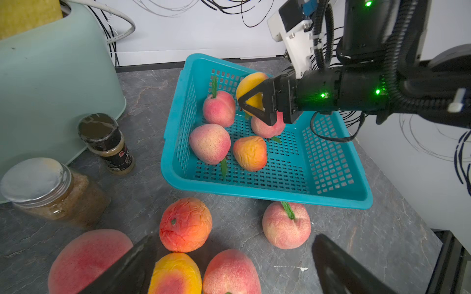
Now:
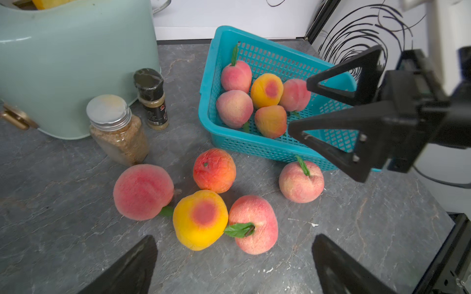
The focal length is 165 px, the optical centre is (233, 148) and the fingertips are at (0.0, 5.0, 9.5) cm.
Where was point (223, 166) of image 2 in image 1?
[194, 224]
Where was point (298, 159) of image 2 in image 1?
[281, 202]
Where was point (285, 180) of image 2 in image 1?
[268, 226]
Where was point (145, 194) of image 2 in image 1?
[89, 281]
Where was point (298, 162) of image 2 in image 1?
[281, 204]
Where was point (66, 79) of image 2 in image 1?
out of view
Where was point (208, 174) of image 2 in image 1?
[176, 235]
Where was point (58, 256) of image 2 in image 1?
out of view
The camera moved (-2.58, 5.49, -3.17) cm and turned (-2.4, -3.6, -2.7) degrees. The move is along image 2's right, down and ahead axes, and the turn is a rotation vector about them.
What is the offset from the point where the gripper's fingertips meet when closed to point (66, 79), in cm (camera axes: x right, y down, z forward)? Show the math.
Same point in image 1: out of view, so can't triangulate
Depth by eye ≈ 20.0 cm
Right of the camera ≈ -20.4 cm
Down from the camera ≈ -7.9 cm
Offset = (right, down, depth) - fingertips = (-20.4, -7.9, 20.0) - (0.0, 5.0, 9.5) = (-20.4, -12.9, 10.5) cm
Between the fingers? no
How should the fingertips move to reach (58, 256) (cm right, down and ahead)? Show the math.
Same point in image 1: out of view, so can't triangulate
Depth by eye ≈ 21.3 cm
Right of the camera ≈ -22.8 cm
Down from the camera ≈ 13.1 cm
Offset = (right, down, depth) - fingertips = (-22.8, 13.1, 21.3) - (0.0, 5.0, 9.5) = (-22.8, 8.1, 11.8) cm
Between the fingers? no
